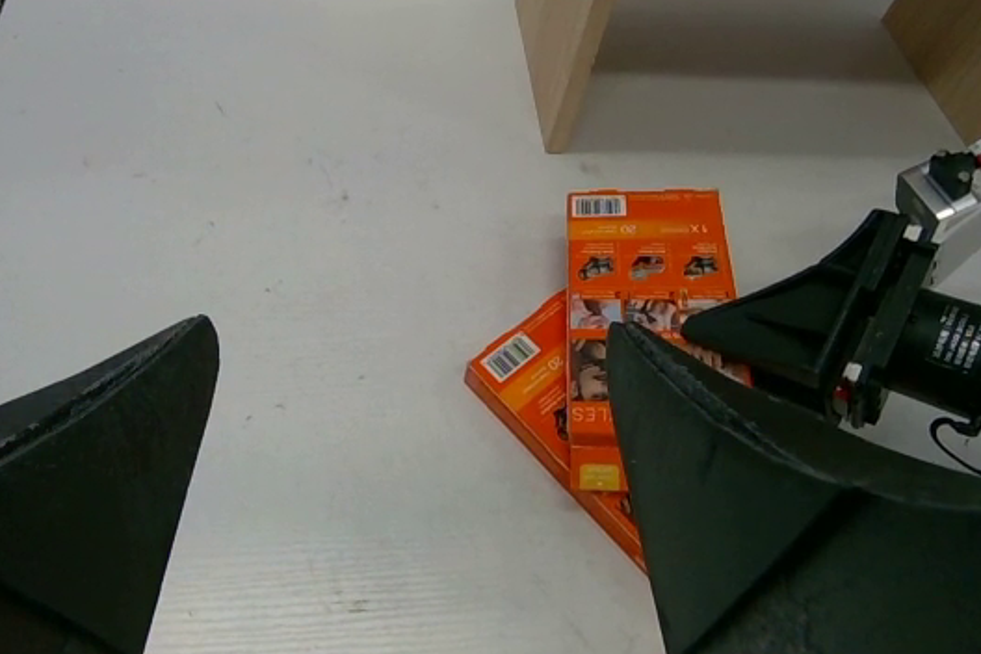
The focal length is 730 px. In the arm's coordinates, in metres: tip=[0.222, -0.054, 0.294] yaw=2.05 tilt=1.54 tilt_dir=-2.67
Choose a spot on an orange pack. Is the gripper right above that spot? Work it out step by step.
Orange pack: pixel (651, 262)
Spot straight below the gripper: (377, 613)
Offset right in the image ≈ 0.153 m
Offset up in the image ≈ 0.189 m
Image right, in the arm's axes = (cos(yaw), sin(yaw)) = (cos(2.05), sin(2.05)) = (-0.461, 0.887)
Image up, in the arm's axes = (-sin(yaw), cos(yaw)) = (-0.887, -0.461)
Move = offset right × image right + offset up × image up = 0.153 × (-0.461, 0.887) + 0.189 × (-0.887, -0.461) = (-0.238, 0.049) m
Target = tip + move = (0.222, -0.054) + (-0.238, 0.049) = (-0.016, -0.005) m
Distance to move = √((-0.238)² + 0.049²) = 0.243 m
Lined up (within 0.02 m)? 0.243 ≥ 0.02, so no
